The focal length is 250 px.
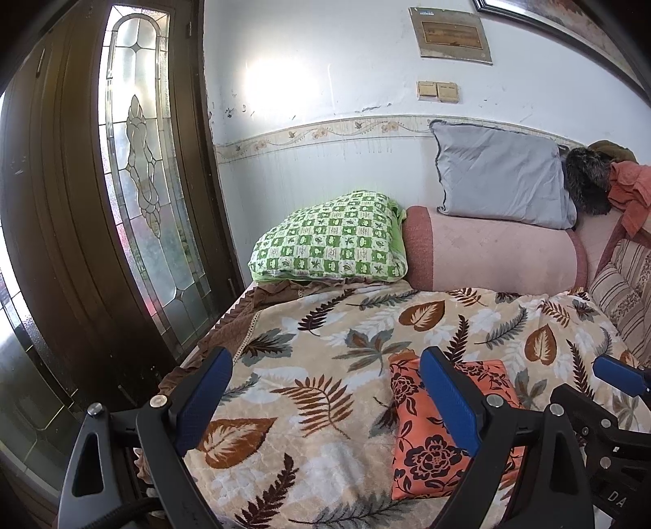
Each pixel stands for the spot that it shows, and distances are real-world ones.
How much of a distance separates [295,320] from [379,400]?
33.1 cm

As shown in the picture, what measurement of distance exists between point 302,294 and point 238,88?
1065 mm

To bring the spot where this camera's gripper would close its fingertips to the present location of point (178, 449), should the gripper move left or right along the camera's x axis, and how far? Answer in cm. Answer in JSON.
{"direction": "left", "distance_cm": 4.7}

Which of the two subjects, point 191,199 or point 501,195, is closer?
point 501,195

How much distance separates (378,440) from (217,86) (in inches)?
59.62

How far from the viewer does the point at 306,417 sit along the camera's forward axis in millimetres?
401

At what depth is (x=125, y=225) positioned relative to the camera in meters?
0.650

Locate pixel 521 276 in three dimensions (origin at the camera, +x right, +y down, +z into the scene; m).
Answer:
(0.674, -0.013, 0.658)

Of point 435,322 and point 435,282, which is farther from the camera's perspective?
point 435,282

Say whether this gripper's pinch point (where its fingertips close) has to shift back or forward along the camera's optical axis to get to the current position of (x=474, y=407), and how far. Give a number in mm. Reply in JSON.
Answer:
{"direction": "back", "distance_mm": 66}

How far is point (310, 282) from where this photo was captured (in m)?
0.762

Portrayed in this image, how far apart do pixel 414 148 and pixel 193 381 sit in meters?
1.049

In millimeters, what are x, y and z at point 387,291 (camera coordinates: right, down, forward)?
(191, 36, 744)

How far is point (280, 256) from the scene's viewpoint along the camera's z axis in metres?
0.797

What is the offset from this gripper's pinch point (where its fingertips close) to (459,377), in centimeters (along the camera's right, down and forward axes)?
(5.3, 0.3, -4.9)

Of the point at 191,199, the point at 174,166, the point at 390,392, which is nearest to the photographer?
the point at 390,392

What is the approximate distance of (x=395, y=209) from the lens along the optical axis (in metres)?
0.935

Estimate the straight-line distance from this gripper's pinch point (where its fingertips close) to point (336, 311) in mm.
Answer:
563

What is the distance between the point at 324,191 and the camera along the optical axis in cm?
106.4

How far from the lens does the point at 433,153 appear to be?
84.5cm

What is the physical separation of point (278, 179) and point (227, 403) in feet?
3.227

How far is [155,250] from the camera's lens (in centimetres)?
80.3

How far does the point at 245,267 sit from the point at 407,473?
4.099 ft

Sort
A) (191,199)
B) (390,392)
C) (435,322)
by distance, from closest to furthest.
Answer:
(390,392)
(435,322)
(191,199)

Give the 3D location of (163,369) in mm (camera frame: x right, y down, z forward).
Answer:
(-647, 361, 804)

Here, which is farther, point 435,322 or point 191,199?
point 191,199

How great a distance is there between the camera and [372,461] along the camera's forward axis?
310 mm
